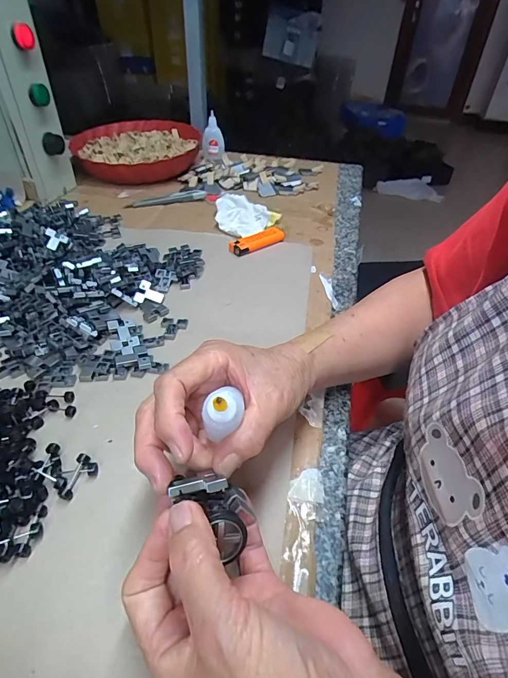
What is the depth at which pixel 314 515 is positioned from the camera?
0.868 feet

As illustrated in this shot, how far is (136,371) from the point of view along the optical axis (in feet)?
1.143

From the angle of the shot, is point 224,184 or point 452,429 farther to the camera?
point 224,184

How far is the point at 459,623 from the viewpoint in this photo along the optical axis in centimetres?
17.6

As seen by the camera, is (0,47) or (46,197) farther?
(46,197)

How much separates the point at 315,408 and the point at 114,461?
0.540 feet

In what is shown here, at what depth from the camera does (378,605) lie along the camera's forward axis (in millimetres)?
254

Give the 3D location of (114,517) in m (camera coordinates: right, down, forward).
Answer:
(-0.092, 0.118, 0.255)

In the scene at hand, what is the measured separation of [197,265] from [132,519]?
29.9cm

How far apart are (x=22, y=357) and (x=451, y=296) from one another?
0.378 meters

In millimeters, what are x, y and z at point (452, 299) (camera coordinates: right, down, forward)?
(164, -32, 317)

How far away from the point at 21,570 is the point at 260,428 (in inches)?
6.56

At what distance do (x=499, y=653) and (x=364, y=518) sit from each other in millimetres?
155

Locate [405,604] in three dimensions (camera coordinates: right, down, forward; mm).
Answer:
(98, 172, 250)

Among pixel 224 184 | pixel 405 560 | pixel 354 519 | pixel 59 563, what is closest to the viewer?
pixel 59 563

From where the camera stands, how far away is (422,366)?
257mm

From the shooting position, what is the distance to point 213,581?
0.158m

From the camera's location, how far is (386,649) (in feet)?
0.799

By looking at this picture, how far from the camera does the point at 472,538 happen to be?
0.594 feet

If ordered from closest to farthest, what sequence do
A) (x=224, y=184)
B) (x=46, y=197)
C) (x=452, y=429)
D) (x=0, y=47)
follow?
(x=452, y=429) → (x=0, y=47) → (x=46, y=197) → (x=224, y=184)

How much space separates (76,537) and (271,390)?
15.5 centimetres

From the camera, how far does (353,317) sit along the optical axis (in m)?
0.344
